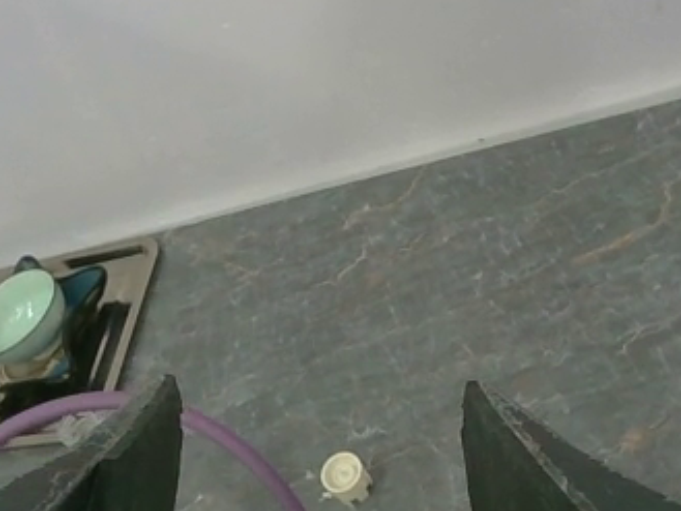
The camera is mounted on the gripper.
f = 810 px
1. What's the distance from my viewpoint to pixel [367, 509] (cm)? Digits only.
60.0
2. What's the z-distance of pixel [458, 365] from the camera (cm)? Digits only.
65.1
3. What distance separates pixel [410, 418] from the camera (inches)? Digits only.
25.1
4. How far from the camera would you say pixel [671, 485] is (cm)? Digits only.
52.4
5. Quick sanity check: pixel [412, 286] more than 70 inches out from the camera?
nope
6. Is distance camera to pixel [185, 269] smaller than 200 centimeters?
yep
